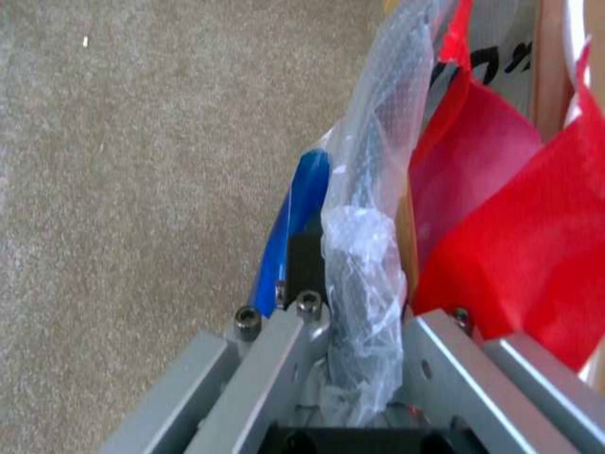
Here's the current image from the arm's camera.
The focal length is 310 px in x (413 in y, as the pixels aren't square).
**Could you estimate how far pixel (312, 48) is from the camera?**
Roughly 0.471 m.

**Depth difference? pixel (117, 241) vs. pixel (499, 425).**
Just about 0.284 m.

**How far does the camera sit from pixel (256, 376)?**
The depth is 0.072 m.

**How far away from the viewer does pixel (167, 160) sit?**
The camera is 0.380 m from pixel (167, 160).

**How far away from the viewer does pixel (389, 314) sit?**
It's 0.095 m away.

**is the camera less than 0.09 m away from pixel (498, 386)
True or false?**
True

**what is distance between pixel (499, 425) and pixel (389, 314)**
Close to 0.037 m.

